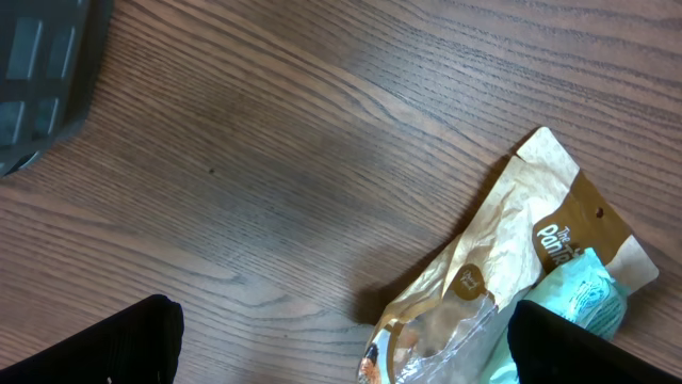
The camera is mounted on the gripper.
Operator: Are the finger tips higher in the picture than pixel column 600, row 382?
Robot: Yes.
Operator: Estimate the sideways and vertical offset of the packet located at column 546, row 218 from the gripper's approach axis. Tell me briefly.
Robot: You'd move 13.2 cm to the right and 4.0 cm down.
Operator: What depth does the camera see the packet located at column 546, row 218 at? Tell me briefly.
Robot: That's 22.1 cm.
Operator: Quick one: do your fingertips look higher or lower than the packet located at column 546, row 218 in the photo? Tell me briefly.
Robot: In the photo, the fingertips appear lower than the packet located at column 546, row 218.
